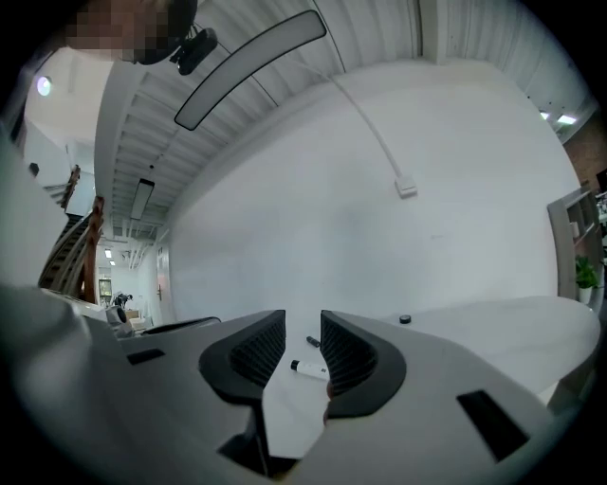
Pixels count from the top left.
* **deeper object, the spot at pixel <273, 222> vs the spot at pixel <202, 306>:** the spot at pixel <202, 306>
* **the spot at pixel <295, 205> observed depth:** 85 cm
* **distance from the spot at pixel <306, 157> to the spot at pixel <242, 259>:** 83 cm
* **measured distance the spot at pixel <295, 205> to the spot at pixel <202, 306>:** 137 cm
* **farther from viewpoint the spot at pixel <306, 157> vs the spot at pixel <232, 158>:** the spot at pixel <232, 158>
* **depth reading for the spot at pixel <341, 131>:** 76 cm
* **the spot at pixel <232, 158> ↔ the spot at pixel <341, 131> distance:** 107 cm
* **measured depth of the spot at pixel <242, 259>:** 100 cm
